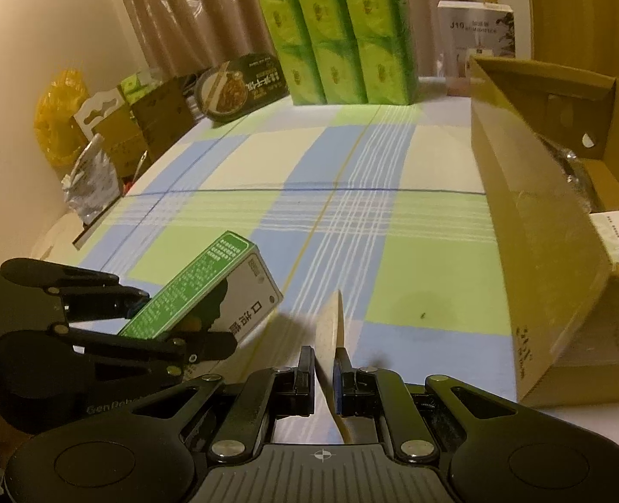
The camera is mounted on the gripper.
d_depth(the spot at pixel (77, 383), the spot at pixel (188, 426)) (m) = 0.028
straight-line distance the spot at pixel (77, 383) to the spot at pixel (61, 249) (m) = 1.356
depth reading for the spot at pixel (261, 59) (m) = 0.616
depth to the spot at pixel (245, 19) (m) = 1.265
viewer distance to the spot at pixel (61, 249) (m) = 1.054
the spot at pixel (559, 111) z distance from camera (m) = 0.279
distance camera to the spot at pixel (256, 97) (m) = 0.640
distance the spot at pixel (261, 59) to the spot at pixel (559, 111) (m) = 0.581
